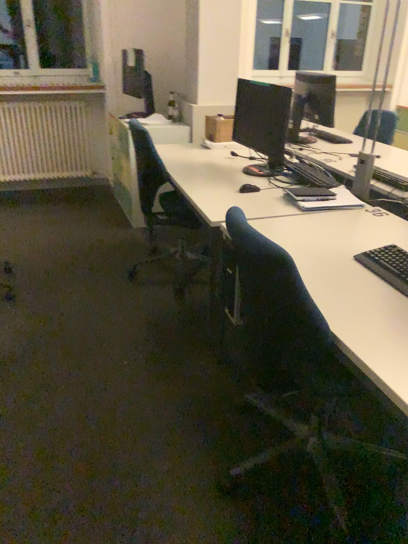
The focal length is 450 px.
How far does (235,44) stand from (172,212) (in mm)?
1612

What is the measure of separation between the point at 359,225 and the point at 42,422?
1.55 m

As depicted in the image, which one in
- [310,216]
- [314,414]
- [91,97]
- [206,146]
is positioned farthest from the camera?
[91,97]

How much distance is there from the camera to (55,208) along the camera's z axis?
418cm

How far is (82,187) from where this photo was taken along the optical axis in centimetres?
471

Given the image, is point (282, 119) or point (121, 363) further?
point (282, 119)

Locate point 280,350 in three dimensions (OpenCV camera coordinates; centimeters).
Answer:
(25, 27, 145)

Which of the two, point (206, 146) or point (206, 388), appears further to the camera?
point (206, 146)

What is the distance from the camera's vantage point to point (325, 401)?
1827 millimetres

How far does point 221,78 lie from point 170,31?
100 centimetres

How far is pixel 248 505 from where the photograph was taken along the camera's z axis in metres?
1.53

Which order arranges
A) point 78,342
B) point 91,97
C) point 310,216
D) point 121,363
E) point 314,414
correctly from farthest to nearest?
point 91,97 → point 78,342 → point 121,363 → point 310,216 → point 314,414

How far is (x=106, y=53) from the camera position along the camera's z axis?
433cm

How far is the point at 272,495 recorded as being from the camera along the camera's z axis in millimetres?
1574

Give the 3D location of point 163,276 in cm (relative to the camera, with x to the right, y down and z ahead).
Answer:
(-26, 7, 301)

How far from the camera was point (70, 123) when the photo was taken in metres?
4.51

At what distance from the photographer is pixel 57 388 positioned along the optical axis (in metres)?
2.03

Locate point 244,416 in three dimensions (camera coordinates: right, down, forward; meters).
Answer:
(0.17, 0.64, 1.91)

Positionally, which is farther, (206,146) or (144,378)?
(206,146)

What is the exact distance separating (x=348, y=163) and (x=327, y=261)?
4.98 feet

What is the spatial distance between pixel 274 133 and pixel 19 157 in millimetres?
2980

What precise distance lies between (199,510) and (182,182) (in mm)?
1554

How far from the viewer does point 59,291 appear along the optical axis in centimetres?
280
